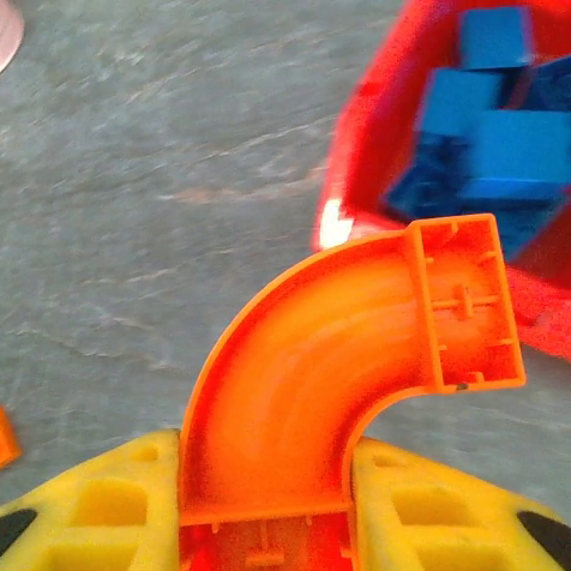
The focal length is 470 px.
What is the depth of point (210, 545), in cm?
7.9
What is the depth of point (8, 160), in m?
0.321
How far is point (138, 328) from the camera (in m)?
0.265
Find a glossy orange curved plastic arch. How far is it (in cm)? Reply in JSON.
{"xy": [385, 318], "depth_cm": 8.4}
